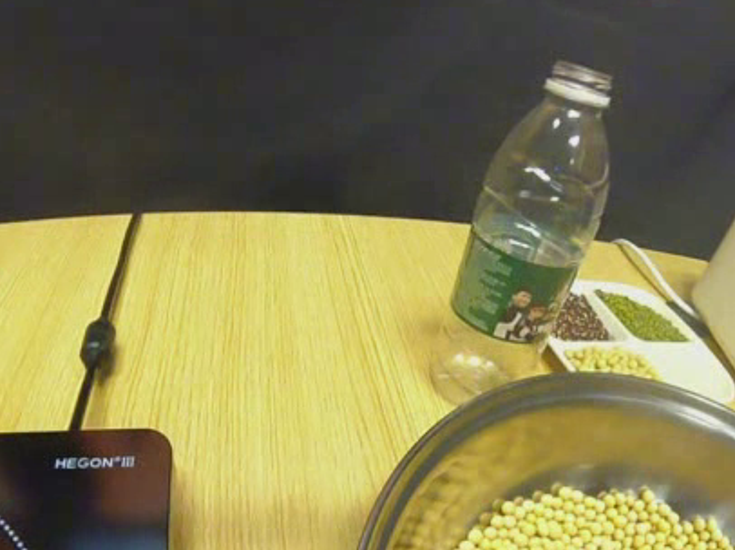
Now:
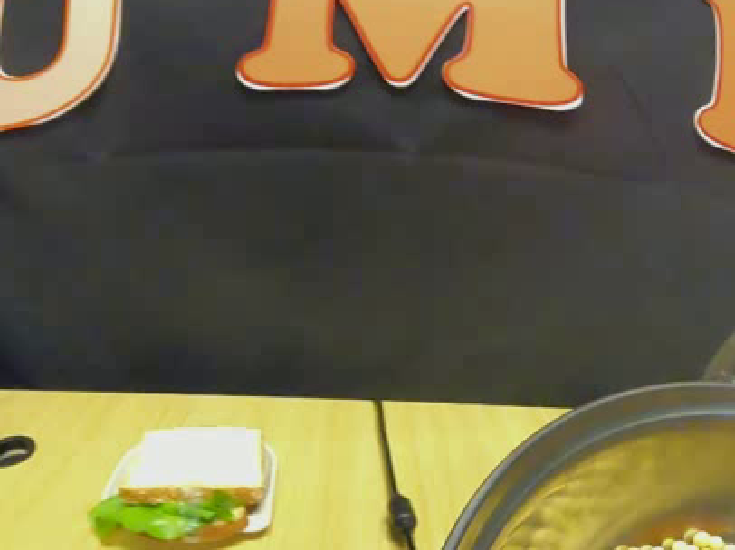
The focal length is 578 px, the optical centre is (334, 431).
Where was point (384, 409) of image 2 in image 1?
[143, 222]
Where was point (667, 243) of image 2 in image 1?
[506, 51]
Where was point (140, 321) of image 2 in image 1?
out of view
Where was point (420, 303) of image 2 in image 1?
[192, 116]
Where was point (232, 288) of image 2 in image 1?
out of view
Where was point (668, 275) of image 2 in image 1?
[507, 88]
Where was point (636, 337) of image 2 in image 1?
[462, 157]
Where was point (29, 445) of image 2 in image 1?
out of view
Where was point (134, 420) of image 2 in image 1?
out of view
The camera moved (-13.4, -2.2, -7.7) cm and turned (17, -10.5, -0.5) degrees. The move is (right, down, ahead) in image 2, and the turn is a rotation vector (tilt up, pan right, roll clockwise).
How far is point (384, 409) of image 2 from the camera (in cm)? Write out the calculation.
In image 1: (143, 222)
Lens distortion: too large to triangulate
Depth by eye ≈ 63.8 cm
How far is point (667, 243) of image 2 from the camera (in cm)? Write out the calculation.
In image 1: (506, 51)
Lens distortion: too large to triangulate
Depth by eye ≈ 54.5 cm
